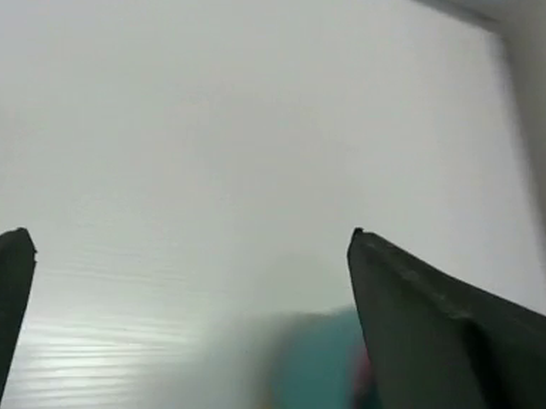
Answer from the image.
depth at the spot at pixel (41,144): 364 millimeters
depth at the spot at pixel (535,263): 640 millimeters
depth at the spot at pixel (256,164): 464 millimeters
